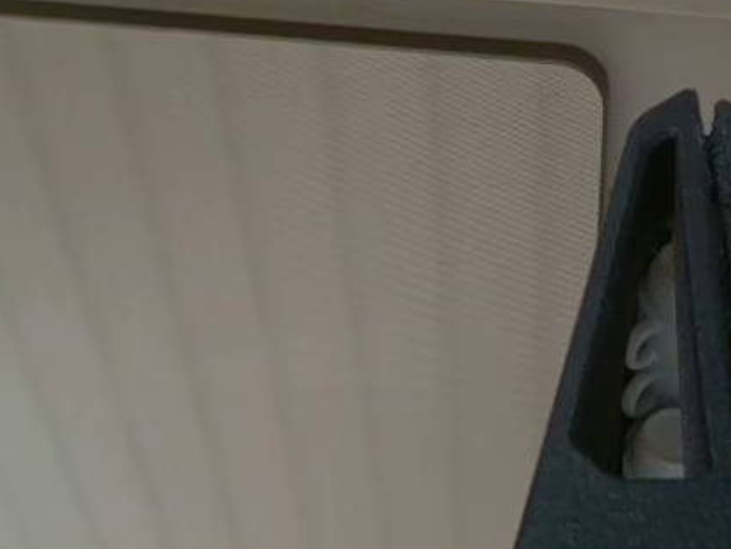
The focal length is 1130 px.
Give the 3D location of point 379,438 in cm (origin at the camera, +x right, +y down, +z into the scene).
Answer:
(1.0, 8.3, 59.8)

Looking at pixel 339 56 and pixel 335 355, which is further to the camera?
pixel 335 355

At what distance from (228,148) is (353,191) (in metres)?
0.055

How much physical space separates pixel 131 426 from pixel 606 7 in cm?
35.7

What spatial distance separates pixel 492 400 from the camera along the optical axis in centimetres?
55.8

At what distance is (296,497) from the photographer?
0.649 meters

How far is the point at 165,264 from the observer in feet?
1.810

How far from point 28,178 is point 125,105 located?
6.9cm

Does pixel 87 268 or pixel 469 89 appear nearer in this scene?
pixel 469 89

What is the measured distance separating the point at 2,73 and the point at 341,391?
0.212 m

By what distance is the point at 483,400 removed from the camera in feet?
1.836

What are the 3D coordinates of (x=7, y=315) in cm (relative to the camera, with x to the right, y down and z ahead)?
(-16.9, 1.8, 60.3)

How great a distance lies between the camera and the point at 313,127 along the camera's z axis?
475 mm

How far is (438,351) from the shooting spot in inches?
21.47

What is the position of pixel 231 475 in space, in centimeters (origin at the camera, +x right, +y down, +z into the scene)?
(-6.8, 10.7, 64.7)

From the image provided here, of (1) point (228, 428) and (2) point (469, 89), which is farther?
(1) point (228, 428)

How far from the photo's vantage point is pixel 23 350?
2.029 feet

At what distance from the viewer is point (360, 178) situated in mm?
487

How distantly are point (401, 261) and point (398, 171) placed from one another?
2.00 inches

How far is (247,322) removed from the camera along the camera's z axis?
56.4 centimetres

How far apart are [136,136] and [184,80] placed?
0.129 ft
